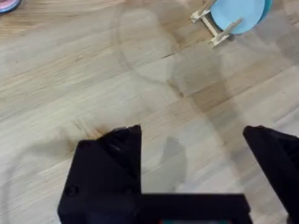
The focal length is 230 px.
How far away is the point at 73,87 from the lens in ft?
1.303

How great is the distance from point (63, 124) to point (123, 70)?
5.79 inches

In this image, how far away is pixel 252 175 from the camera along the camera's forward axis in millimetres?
460

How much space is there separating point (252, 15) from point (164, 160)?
1.054ft

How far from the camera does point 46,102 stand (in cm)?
37.9

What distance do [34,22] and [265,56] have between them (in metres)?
0.495

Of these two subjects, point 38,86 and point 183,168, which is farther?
point 183,168

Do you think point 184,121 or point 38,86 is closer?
point 38,86

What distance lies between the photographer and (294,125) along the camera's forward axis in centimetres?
51.7

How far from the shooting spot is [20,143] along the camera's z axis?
0.355 meters

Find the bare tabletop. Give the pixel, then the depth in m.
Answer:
[38, 93], 0.378 m

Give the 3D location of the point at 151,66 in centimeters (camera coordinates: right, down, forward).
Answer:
(0.4, -8.9, 44.9)

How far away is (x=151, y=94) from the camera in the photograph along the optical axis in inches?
17.16

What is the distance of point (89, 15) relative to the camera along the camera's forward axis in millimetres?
434

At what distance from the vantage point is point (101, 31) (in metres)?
0.434

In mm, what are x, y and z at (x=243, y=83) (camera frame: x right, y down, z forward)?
(204, -62, 502)

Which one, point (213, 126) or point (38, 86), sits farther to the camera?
point (213, 126)

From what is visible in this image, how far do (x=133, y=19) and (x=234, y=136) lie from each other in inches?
12.27
